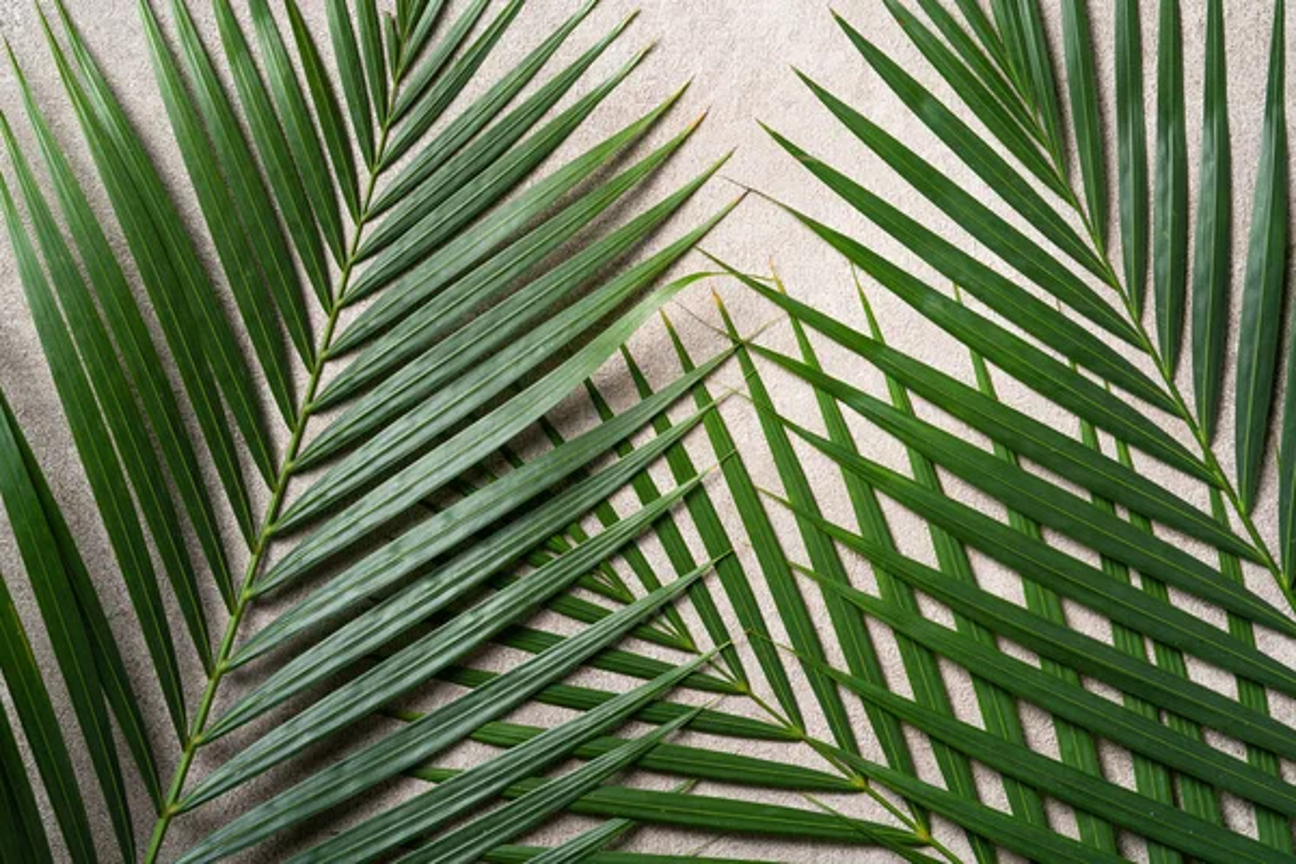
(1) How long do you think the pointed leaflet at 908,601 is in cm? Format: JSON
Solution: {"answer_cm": 25.9}
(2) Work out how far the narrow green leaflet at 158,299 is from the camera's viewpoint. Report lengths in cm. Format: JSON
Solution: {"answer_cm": 83.5}
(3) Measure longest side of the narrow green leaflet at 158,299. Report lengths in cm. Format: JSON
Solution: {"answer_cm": 23.1}
